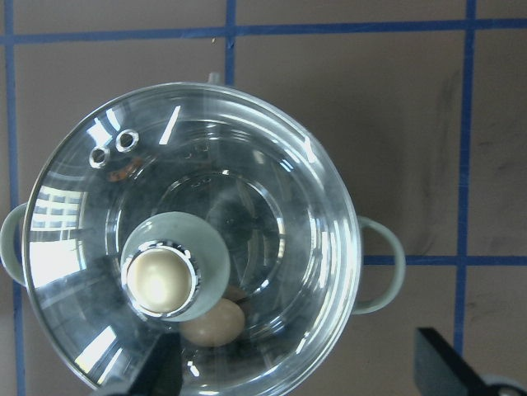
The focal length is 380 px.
How wide is the beige knob located at 160,275, for grasping purposes? Tell me briefly. Around 0.037 m across.
From where this photo was taken, how far away is the small tan-brown oval egg located at 216,327? Tell me briefly. About 0.334 m.
Depth estimate for the beige knob located at 160,275, please. Tell me briefly. Maybe 0.220 m.
please estimate depth for the lid located at 160,238
Tell me briefly. It's 0.231 m away.
